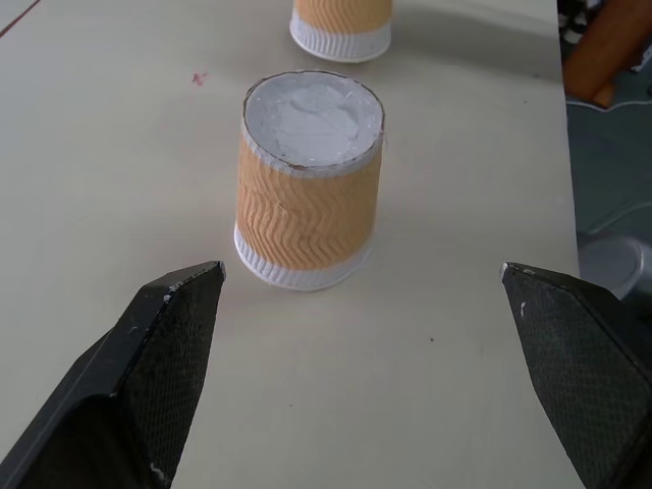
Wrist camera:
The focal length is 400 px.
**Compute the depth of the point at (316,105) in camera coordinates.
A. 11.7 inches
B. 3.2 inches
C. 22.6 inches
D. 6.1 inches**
D.

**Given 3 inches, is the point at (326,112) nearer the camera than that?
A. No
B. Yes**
A.

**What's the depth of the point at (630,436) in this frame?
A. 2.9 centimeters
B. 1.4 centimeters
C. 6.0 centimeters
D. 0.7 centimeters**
C.

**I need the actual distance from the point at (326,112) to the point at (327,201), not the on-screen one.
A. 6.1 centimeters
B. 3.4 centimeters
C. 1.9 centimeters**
B.

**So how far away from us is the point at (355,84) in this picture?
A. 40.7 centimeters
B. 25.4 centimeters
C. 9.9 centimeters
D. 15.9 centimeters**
D.

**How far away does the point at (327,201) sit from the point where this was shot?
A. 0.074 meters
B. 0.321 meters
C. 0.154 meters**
C.

